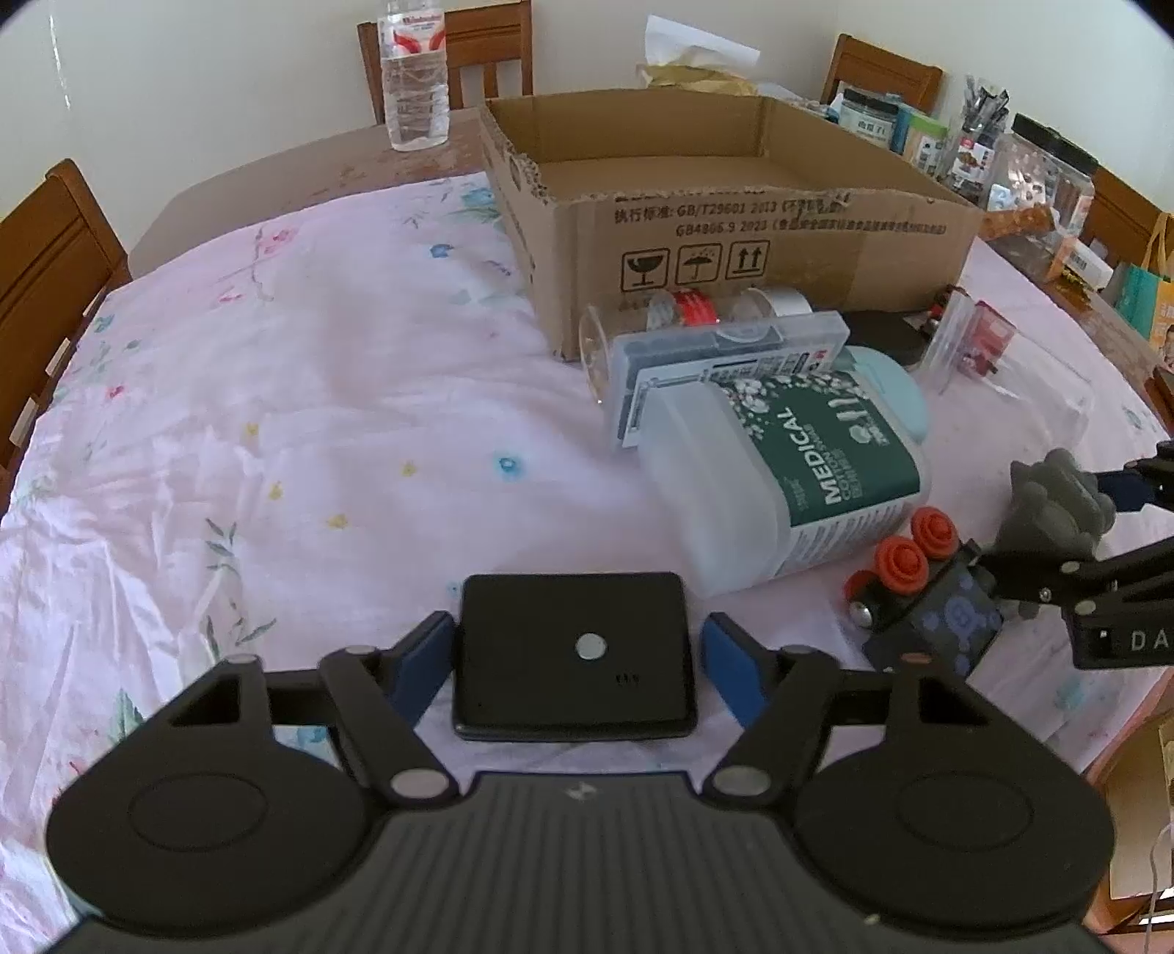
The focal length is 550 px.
Prompt: Depth estimate for the flat black case, please. Reply in plain English.
Response: 0.141 m or so.

Prompt: Distance, the pink floral tablecloth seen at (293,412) to the cardboard box seen at (734,221)? Reply in plain English.
Response: Around 0.200 m.

Prompt: Find the true width of the flat black case. Reply in plain English.
Response: I'd say 0.064 m.

